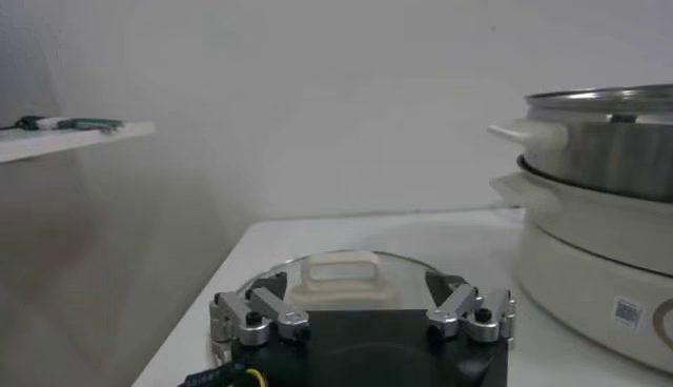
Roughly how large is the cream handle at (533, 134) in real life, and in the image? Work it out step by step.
Actual span ~ 7.6 cm
Edges: (488, 128), (567, 139)
Span in pixels = sqrt((567 - 488)**2 + (139 - 128)**2) = 80 px
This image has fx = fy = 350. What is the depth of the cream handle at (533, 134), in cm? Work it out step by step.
Depth = focal length * actual span / span in pixels = 350 * 7.6 / 80 = 33.2 cm
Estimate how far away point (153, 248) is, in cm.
72.2
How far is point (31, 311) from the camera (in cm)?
77.0
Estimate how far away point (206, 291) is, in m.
0.448
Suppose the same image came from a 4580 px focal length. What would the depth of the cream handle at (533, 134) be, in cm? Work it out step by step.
Depth = focal length * actual span / span in pixels = 4580 * 7.6 / 80 = 435.1 cm
